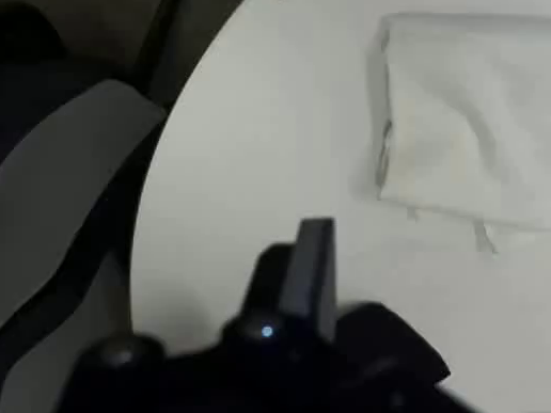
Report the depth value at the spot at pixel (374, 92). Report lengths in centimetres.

approximately 57.3cm

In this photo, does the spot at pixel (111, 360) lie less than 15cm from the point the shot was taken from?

yes

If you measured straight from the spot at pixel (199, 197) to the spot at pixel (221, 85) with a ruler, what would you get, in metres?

approximately 0.097m

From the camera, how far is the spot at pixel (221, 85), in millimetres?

approximately 595mm

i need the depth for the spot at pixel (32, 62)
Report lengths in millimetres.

approximately 982mm

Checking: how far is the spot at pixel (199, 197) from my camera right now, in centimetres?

approximately 64.2cm

